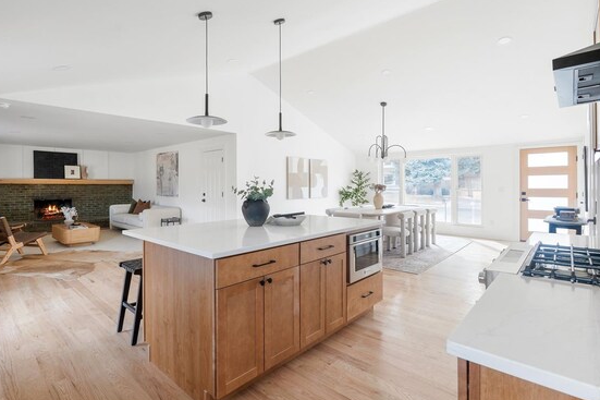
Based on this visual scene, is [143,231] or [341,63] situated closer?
[143,231]

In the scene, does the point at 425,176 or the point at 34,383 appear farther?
the point at 425,176

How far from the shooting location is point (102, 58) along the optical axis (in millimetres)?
2734

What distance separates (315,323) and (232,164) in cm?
418

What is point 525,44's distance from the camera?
399 centimetres

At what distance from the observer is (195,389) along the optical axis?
177 cm

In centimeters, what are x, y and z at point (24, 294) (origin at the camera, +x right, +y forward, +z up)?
(-300, 333, -103)

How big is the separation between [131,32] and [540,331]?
2819 millimetres

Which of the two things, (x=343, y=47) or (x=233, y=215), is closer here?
(x=343, y=47)

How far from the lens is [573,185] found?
6212 mm

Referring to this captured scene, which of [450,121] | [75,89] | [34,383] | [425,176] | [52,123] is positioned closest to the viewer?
[34,383]

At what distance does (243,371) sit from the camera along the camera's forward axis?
1.77 m

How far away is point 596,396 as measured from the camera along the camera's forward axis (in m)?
0.56

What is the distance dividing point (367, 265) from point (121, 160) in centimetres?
836

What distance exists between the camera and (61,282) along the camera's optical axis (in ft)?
12.3

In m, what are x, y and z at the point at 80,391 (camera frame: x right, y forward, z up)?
(-1.29, 1.83, -1.12)

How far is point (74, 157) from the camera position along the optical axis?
789cm

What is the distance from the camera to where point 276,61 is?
4838mm

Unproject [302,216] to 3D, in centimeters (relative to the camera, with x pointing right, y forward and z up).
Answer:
(1, 278, -14)

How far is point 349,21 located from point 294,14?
79 centimetres

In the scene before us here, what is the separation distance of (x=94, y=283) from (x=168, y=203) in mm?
4055

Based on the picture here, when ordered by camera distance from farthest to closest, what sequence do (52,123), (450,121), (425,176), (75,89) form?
(425,176), (450,121), (52,123), (75,89)

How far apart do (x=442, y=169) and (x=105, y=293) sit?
285 inches
